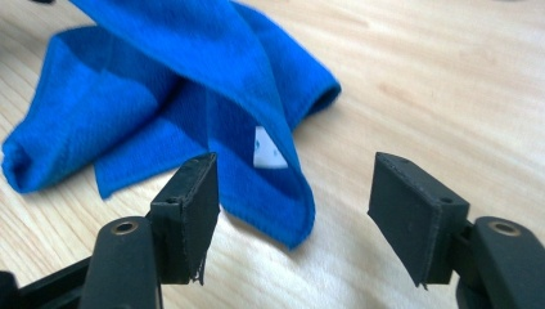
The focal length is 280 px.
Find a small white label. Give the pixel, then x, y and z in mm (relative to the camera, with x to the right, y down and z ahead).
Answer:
(268,149), at (-2, -2, 138)

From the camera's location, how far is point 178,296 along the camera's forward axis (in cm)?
11.5

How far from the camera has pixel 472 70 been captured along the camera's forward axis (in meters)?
0.172

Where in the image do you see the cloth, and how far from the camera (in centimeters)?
(193, 110), 16.7 centimeters

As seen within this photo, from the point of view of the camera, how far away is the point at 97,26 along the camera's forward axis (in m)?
0.206

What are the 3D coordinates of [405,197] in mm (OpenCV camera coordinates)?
(38, 12, 78)

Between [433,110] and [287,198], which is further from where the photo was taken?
[433,110]

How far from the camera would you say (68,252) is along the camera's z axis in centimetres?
12.9

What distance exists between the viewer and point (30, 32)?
237mm

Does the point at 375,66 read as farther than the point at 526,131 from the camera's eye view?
Yes

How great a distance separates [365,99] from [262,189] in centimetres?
8.3

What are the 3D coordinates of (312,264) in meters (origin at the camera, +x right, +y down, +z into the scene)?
(0.017, 0.047, 0.118)

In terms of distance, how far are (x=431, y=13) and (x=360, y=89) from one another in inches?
3.87

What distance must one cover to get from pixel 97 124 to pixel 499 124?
8.57 inches

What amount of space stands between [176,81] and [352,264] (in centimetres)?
14.1

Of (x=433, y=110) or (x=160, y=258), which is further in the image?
(x=433, y=110)

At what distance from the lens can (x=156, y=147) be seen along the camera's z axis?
156 millimetres

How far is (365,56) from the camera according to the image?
186 millimetres

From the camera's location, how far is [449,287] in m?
0.107
